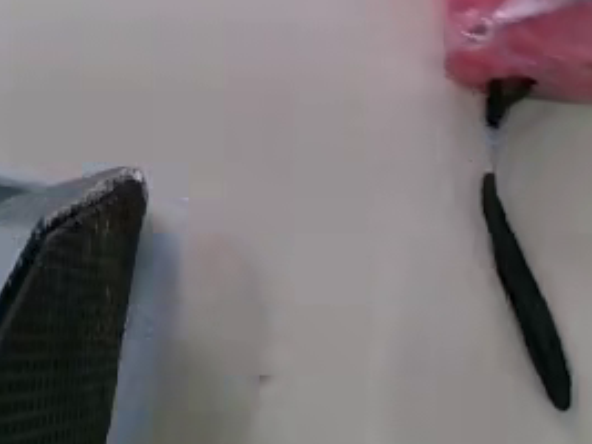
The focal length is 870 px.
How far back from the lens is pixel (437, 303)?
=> roughly 17.1 cm
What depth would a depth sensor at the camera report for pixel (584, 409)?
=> roughly 16.2 cm
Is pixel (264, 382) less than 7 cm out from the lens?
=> no
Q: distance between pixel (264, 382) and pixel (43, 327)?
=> roughly 9.4 cm
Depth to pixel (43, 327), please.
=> roughly 7.5 cm
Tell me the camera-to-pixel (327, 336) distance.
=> roughly 16.8 cm
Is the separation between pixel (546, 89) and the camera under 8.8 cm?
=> no
